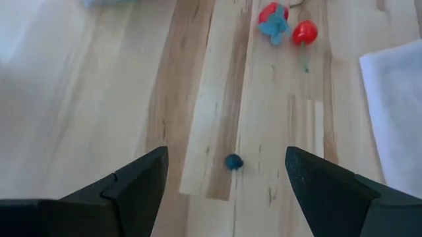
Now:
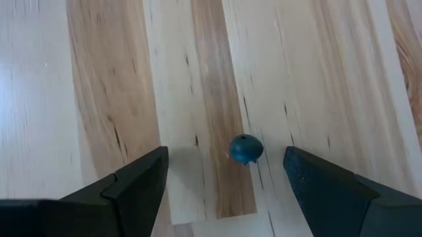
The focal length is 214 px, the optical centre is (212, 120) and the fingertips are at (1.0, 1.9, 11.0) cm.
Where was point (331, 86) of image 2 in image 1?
[286, 145]
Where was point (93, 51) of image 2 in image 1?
[168, 82]
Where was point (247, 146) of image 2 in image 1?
[235, 159]
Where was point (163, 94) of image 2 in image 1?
[197, 119]
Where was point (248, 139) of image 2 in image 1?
[236, 156]
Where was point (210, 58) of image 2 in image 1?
[228, 109]
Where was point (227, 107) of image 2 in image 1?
[229, 137]
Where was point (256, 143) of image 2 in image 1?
[240, 160]
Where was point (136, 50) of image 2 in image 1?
[191, 90]
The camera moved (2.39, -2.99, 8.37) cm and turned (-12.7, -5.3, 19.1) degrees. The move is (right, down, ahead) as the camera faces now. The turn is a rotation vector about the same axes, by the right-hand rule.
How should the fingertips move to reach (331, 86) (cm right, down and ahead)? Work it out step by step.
Same point in image 1: (286, 145)
Lens distortion: small
Without the rotation = (286, 145) rotated by (12.7, 5.3, -19.1) degrees = (306, 68)
Disparity in x = 306 - 331 = -25 px
Pixels from centre = 306 - 212 = 94 px
Depth = (focal length × move right - pixels from centre × move ahead) / disparity = (214 × 2.39 - 94 × 8.37) / (-25) = (511.46 - 786.78) / (-25) = -275.32 / (-25) = 11.0 cm
Right of the camera = (x - centre x) × depth / focal length = (331 - 212) × 11.0 / 214 = 6.1 cm
Down from the camera = (y - centre y) × depth / focal length = (86 - 120) × 11.0 / 214 = -1.7 cm
From the fingertips = (right, down, depth) - fingertips = (6.1, -1.7, 11.0) - (1.0, 1.9, 11.0) = (5.1, -3.6, 0.0) cm
Between the fingers? no
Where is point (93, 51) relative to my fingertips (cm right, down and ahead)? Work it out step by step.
Same point in image 1: (168, 82)
Lens distortion: small
Without the rotation = (168, 82) rotated by (12.7, 5.3, -19.1) degrees = (168, 47)
Disparity in x = 168 - 93 = 75 px
Pixels from centre = 168 - 212 = -44 px
Depth = (focal length × move right - pixels from centre × move ahead) / disparity = (214 × 2.39 - (-44) × 8.37) / 75 = (511.46 - (-368.28)) / 75 = 879.74 / 75 = 11.7 cm
Right of the camera = (x - centre x) × depth / focal length = (93 - 212) × 11.7 / 214 = -6.5 cm
Down from the camera = (y - centre y) × depth / focal length = (51 - 120) × 11.7 / 214 = -3.8 cm
From the fingertips = (right, down, depth) - fingertips = (-6.5, -3.8, 11.7) - (1.0, 1.9, 11.0) = (-7.5, -5.7, 0.7) cm
Between the fingers? no
